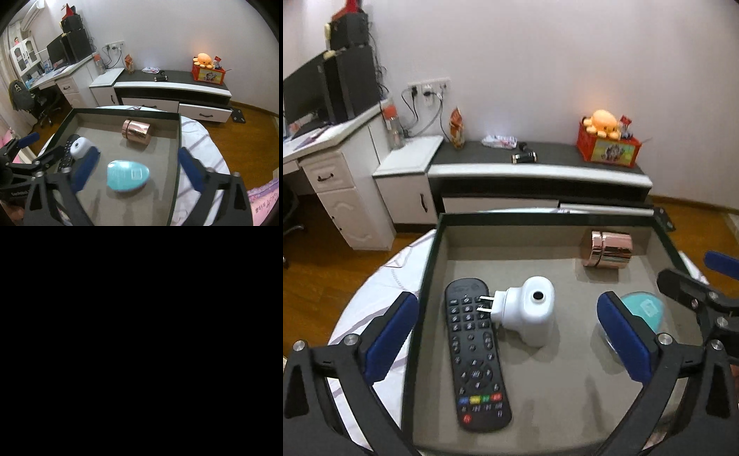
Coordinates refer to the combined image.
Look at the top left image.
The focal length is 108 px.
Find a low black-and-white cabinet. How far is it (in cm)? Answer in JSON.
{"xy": [170, 90], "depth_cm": 89.8}
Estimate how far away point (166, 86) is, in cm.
88.6
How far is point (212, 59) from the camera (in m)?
0.829
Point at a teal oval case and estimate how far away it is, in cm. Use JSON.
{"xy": [128, 175], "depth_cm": 14.9}
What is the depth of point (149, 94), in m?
0.989
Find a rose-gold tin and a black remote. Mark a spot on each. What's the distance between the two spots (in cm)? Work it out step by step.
Rose-gold tin: pixel (137, 132), depth: about 20.3 cm
Black remote: pixel (67, 156), depth: about 20.5 cm
Gap across the image: about 17.9 cm
Depth gap = 20.5 - 20.3 = 0.2 cm
Distance = sqrt(gap across the image^2 + depth gap^2) = sqrt(17.9^2 + 0.2^2) = 17.9 cm
